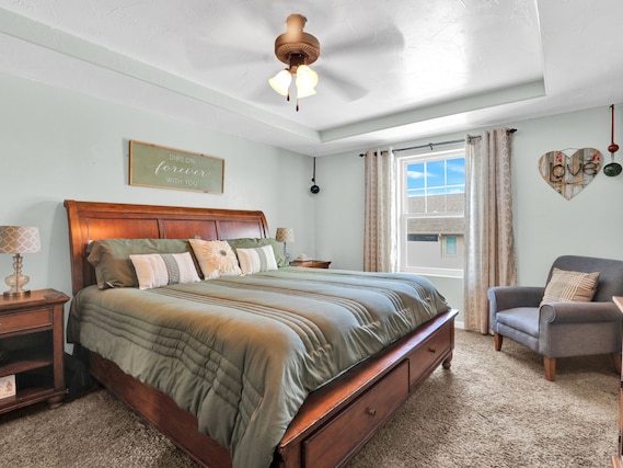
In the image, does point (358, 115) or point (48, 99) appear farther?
point (358, 115)

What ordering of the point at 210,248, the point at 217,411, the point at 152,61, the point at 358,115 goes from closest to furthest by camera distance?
1. the point at 217,411
2. the point at 152,61
3. the point at 210,248
4. the point at 358,115

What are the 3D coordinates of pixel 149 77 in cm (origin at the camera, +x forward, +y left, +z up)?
(263, 125, 121)

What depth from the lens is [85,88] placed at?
9.05 ft

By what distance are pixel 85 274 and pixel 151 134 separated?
1.44 m

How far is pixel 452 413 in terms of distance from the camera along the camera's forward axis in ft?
6.73

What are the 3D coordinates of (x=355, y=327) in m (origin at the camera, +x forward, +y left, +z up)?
(1.69, -0.23, -0.48)

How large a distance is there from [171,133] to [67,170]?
101 centimetres

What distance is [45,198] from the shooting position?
2718mm

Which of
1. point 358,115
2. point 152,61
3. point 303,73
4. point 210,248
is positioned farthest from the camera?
point 358,115

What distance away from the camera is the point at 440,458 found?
1.65 metres

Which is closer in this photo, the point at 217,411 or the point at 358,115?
the point at 217,411

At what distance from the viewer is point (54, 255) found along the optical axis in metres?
2.76

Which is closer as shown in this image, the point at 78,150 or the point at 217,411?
the point at 217,411

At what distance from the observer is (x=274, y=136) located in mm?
4098

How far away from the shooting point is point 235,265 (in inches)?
123

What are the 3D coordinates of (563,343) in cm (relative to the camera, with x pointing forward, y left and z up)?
(239, -188, -82)

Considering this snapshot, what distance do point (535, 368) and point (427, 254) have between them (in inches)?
76.0

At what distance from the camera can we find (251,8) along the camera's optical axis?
195 cm

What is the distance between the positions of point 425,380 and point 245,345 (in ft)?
5.22

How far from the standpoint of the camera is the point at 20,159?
2597 mm

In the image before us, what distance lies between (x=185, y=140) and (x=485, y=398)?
3574mm

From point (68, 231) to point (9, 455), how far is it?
161 cm
